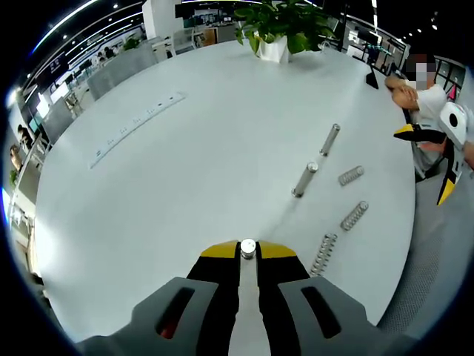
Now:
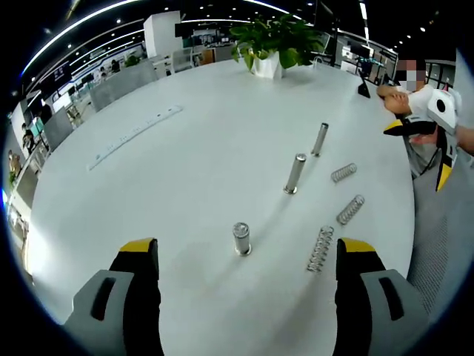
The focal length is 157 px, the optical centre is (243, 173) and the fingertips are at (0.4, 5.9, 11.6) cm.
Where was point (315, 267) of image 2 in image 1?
[317, 272]
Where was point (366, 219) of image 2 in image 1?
[368, 226]
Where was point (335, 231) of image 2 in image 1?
[338, 237]
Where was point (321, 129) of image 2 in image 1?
[331, 130]
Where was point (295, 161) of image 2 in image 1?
[306, 170]
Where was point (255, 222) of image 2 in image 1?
[262, 227]
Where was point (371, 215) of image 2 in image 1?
[373, 221]
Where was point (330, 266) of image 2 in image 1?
[330, 272]
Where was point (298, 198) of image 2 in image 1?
[305, 202]
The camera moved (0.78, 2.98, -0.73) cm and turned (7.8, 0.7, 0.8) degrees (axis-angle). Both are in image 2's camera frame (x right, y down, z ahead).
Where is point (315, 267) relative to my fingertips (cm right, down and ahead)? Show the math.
In image 1: (317, 272)
Lens distortion: too large to triangulate
Depth ≈ 13.0 cm
Right of the camera ≈ 7.5 cm
Down from the camera ≈ 9.8 cm
From the fingertips = (right, down, depth) − fingertips = (7.5, 9.8, 13.0) − (0.4, 5.9, 11.6) = (7.1, 3.9, 1.4) cm
Between the fingers? no
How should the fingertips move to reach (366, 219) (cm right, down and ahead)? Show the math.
In image 1: (368, 226)
Lens distortion: too large to triangulate
Depth ≈ 15.9 cm
Right of the camera ≈ 16.9 cm
Down from the camera ≈ 6.3 cm
From the fingertips = (right, down, depth) − fingertips = (16.9, 6.3, 15.9) − (0.4, 5.9, 11.6) = (16.5, 0.4, 4.3) cm
Between the fingers? no
